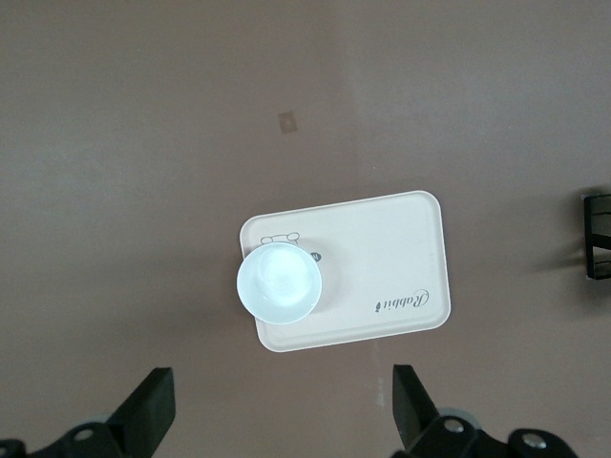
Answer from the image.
From the end effector fingertips to the white bowl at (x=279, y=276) it is 397 millimetres.
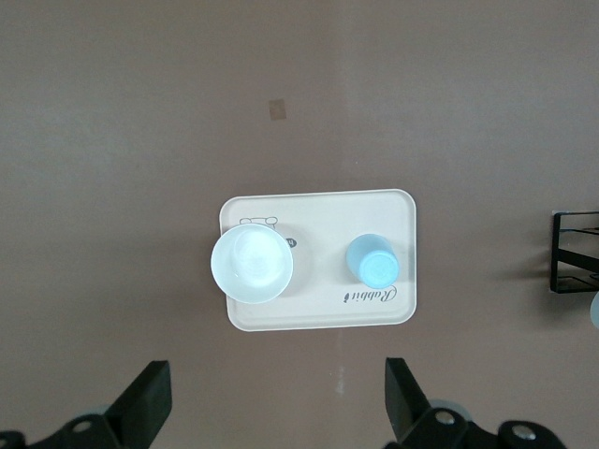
From the end effector fingertips to the light blue cup at (x=371, y=259) it is 330 millimetres.
